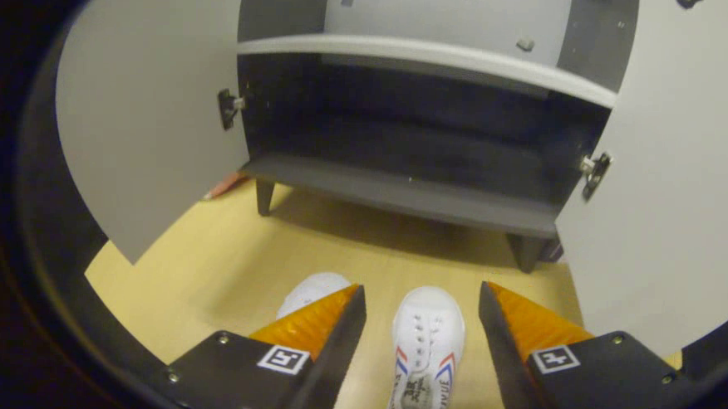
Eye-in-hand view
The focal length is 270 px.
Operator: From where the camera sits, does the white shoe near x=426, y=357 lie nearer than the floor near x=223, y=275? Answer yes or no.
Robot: Yes.
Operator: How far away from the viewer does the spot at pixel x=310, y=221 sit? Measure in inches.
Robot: 18.8
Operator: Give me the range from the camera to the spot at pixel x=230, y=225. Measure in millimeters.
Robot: 461
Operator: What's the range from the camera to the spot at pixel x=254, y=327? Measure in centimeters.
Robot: 30.8
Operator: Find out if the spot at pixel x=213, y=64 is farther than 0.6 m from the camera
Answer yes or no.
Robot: No.
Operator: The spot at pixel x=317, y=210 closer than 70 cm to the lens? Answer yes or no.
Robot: Yes.
